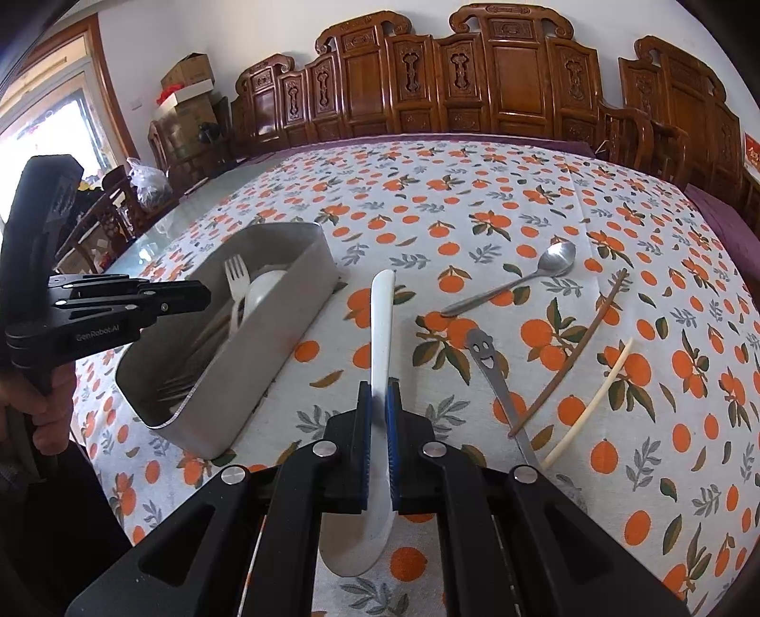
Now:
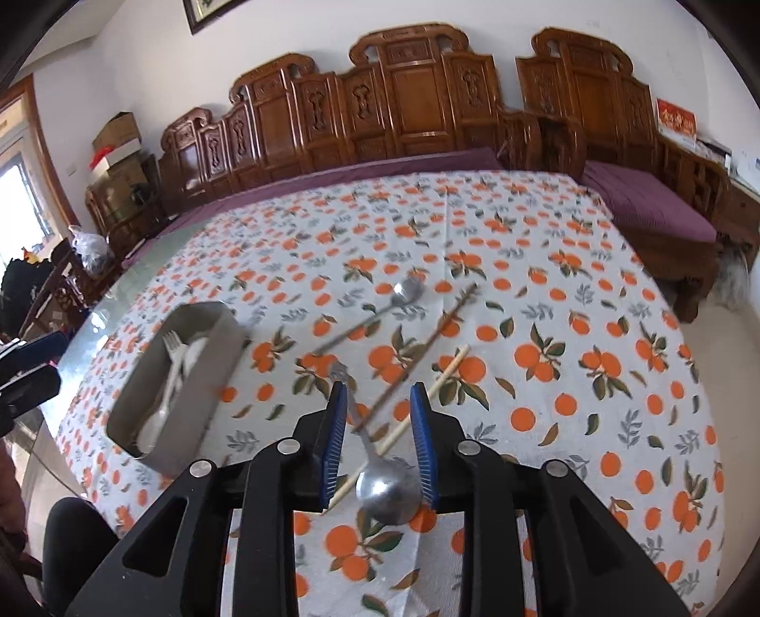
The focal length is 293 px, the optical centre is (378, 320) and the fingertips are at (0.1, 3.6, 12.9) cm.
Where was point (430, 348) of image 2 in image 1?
[593, 334]
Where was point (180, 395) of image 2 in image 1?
[232, 343]
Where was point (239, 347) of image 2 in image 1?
[328, 289]
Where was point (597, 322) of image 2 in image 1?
[727, 343]
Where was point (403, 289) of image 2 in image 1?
[560, 253]
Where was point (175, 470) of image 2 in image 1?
[206, 450]
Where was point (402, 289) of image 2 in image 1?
[559, 252]
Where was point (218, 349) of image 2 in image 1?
[300, 287]
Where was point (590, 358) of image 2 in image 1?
[726, 379]
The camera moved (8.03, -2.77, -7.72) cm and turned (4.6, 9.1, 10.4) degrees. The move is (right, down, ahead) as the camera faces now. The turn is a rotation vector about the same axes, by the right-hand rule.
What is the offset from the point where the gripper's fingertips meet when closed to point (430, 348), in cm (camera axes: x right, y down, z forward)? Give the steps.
In image 1: (593, 334)
Lens distortion: too large to triangulate
Estimated depth ≈ 27.3 cm
Right of the camera = (x − centre x) × depth ÷ focal length = (430 − 378) × 27.3 ÷ 293 = 4.8 cm
Down from the camera = (y − centre y) × depth ÷ focal length = (348 − 320) × 27.3 ÷ 293 = 2.6 cm
From the fingertips = (right, down, depth) − fingertips = (4.8, 2.6, 27.3) − (0.1, 3.6, 12.9) = (4.7, -1.0, 14.4) cm
Between the fingers? no
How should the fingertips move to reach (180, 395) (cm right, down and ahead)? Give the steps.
In image 1: (232, 343)
Lens distortion: too large to triangulate
Estimated depth ≈ 22.5 cm
Right of the camera ≈ -18.8 cm
Down from the camera ≈ 7.1 cm
From the fingertips = (right, down, depth) − fingertips = (-18.8, 7.1, 22.5) − (0.1, 3.6, 12.9) = (-18.9, 3.5, 9.6) cm
Between the fingers? no
